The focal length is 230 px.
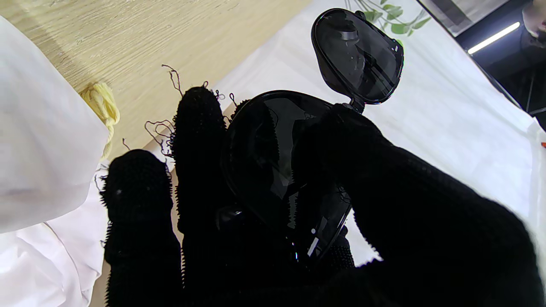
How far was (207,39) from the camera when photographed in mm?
346

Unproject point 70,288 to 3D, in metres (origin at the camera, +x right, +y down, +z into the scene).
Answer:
(-0.249, 0.171, 0.288)

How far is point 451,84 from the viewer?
90.0 centimetres

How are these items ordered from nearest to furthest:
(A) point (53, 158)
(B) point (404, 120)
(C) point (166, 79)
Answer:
(A) point (53, 158)
(C) point (166, 79)
(B) point (404, 120)

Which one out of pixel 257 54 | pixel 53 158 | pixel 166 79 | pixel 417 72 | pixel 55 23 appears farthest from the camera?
pixel 417 72

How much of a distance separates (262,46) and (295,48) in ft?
0.378

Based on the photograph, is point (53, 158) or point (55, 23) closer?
point (53, 158)

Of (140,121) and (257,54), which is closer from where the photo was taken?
(140,121)

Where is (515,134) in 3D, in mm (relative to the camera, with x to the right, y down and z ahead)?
(976, -76, 905)

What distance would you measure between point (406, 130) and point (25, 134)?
0.811 meters

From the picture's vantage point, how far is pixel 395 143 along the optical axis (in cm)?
67.9

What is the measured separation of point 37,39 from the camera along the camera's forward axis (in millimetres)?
154

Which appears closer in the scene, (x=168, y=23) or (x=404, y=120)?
(x=168, y=23)

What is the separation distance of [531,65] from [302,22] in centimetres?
411.8

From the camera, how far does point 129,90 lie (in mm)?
276

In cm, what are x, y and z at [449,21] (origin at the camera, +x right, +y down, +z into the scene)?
(198.8, -144.3, 252.5)

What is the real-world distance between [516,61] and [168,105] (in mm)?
4422

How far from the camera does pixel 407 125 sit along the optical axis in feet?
2.381

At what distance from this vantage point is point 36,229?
0.247 metres

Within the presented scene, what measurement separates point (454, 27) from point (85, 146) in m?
3.542

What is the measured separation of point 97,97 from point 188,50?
0.463ft

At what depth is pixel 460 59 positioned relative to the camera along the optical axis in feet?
3.176

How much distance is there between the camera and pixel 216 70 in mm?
459
